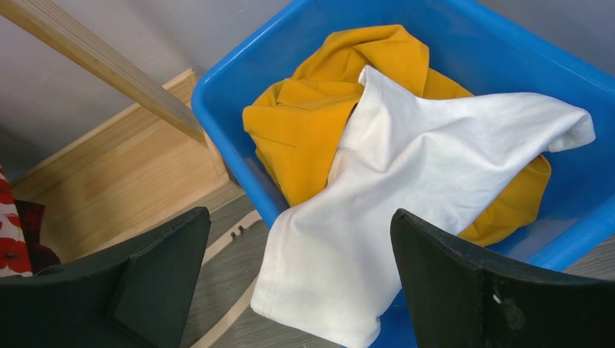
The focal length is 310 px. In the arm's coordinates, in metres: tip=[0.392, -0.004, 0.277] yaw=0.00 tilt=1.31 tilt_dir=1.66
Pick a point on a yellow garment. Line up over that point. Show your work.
Yellow garment: at (295, 117)
Spot straight below the gripper: (347, 257)
Error right in the image ~ -0.041 m
Error up in the image ~ 0.138 m
Image right, in the arm's axes = (cos(yaw), sin(yaw)) = (cos(0.00), sin(0.00)) = (1.000, 0.000)
Image up, in the arm's axes = (-sin(yaw), cos(yaw)) = (0.000, 1.000)
Move = error right * image right + error up * image up = -0.041 * (1.000, 0.000) + 0.138 * (0.000, 1.000) = (-0.041, 0.138) m
Goal = tip + move = (0.392, -0.004) + (-0.041, 0.138) = (0.351, 0.134) m
Distance to move = sqrt((-0.041)**2 + 0.138**2) = 0.144 m
Lined up before the move (within 0.02 m)? 0.144 >= 0.02, so no
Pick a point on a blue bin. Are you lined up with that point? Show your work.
Blue bin: at (485, 52)
Spot straight below the gripper: (347, 257)
Error right in the image ~ 0.153 m
Error up in the image ~ 0.207 m
Image right, in the arm's axes = (cos(yaw), sin(yaw)) = (cos(0.00), sin(0.00)) = (1.000, 0.000)
Image up, in the arm's axes = (-sin(yaw), cos(yaw)) = (0.000, 1.000)
Move = error right * image right + error up * image up = 0.153 * (1.000, 0.000) + 0.207 * (0.000, 1.000) = (0.153, 0.207) m
Goal = tip + move = (0.392, -0.004) + (0.153, 0.207) = (0.545, 0.203) m
Distance to move = sqrt(0.153**2 + 0.207**2) = 0.257 m
Lined up (within 0.02 m)? 0.257 >= 0.02, so no
